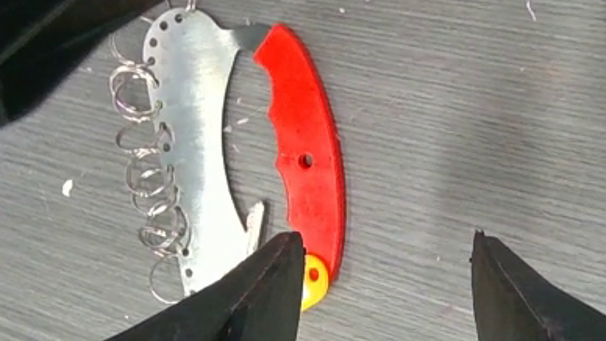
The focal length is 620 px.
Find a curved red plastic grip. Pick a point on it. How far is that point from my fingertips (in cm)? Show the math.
Where the fingertips would meet: pixel (385, 248), depth ≈ 14.9 cm
Curved red plastic grip: pixel (311, 166), depth ≈ 26.6 cm
Forward = object depth - fingertip depth = 26.6 - 14.9 = 11.7 cm
Right of the fingertips ≈ -3.4 cm
Down from the fingertips ≈ -2.1 cm
Straight-line distance = √(forward² + right² + down²) = √(11.7² + (-3.4)² + (-2.1)²) = 12.4 cm
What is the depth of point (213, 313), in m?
0.09
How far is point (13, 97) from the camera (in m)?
0.17
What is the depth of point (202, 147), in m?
0.28
